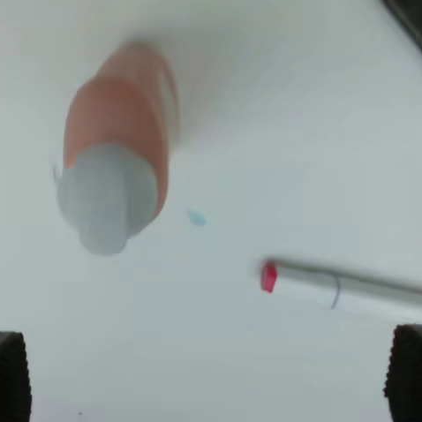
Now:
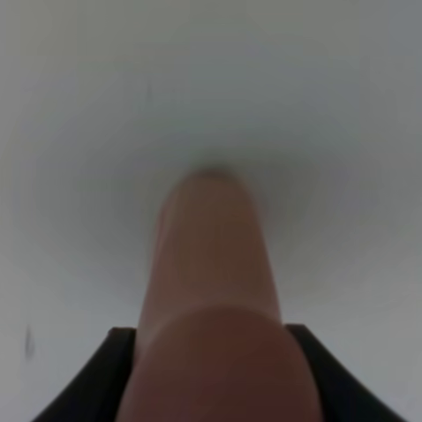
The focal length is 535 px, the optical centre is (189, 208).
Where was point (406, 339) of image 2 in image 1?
[313, 156]
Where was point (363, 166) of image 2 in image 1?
[263, 34]
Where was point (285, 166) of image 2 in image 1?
[212, 41]
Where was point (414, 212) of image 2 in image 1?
[303, 63]
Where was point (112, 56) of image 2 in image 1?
out of view
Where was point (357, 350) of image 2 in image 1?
[281, 168]
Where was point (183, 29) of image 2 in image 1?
out of view
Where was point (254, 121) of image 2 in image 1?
[187, 11]
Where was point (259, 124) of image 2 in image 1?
[190, 14]
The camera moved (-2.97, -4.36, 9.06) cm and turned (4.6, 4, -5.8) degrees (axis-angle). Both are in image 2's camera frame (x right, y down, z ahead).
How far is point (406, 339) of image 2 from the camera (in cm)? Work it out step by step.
Match in image 1: (313, 156)
Lens distortion: small
With the camera's turn undone = (313, 156) rotated by (-4.6, -4, 5.8) degrees = (276, 210)
Disparity in x = 276 − 406 = -130 px
Pixels from centre = 276 − 189 = 87 px
Depth = (focal length × move right − pixels from centre × move ahead) ÷ disparity = (535 × (-2.97) − 87 × 9.06) ÷ (-130) = (-1588.95 − 788.22) ÷ (-130) = -2377.17 ÷ (-130) = 18.3 cm
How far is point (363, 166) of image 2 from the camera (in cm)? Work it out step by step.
Match in image 1: (263, 34)
Lens distortion: small
With the camera's turn undone = (263, 34) rotated by (-4.6, -4, 5.8) degrees = (239, 88)
Disparity in x = 239 − 363 = -124 px
Pixels from centre = 239 − 189 = 50 px
Depth = (focal length × move right − pixels from centre × move ahead) ÷ disparity = (535 × (-2.97) − 50 × 9.06) ÷ (-124) = (-1588.95 − 453) ÷ (-124) = -2041.95 ÷ (-124) = 16.5 cm
